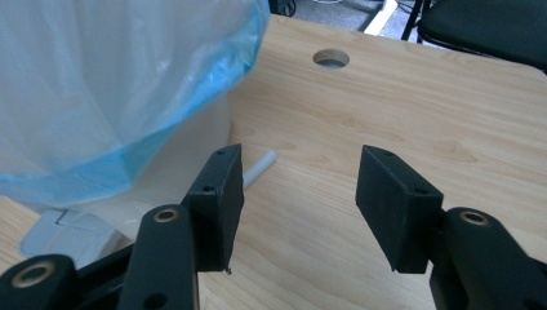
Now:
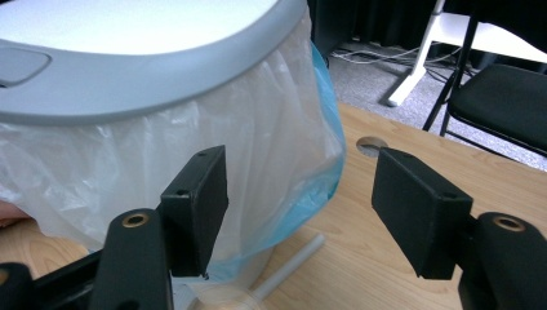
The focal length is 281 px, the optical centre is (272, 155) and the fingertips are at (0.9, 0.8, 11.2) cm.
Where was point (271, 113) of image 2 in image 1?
out of view
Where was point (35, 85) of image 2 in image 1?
out of view
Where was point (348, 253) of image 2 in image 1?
[304, 168]
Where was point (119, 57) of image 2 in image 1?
out of view
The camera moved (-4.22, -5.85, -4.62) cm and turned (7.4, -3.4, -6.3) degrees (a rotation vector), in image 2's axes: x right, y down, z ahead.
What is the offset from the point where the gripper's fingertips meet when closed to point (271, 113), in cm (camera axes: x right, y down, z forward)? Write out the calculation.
Same point in image 1: out of view, so can't triangulate
Depth by eye ≈ 14.3 cm
Right of the camera = (x - centre x) * depth / focal length = (271 - 272) * 14.3 / 281 = -0.1 cm
Down from the camera = (y - centre y) * depth / focal length = (113 - 155) * 14.3 / 281 = -2.1 cm
Offset = (right, down, depth) - fingertips = (-0.1, -2.1, 14.3) - (0.9, 0.8, 11.2) = (-1.0, -2.9, 3.1) cm
Would closing now pinch that exact spot? no
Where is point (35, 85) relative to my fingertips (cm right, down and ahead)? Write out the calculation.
Same point in image 1: out of view, so can't triangulate
Depth by eye ≈ 10.7 cm
Right of the camera = (x - centre x) * depth / focal length = (35 - 272) * 10.7 / 281 = -9.0 cm
Down from the camera = (y - centre y) * depth / focal length = (85 - 155) * 10.7 / 281 = -2.7 cm
Offset = (right, down, depth) - fingertips = (-9.0, -2.7, 10.7) - (0.9, 0.8, 11.2) = (-9.9, -3.5, -0.5) cm
Would closing now pinch that exact spot? no
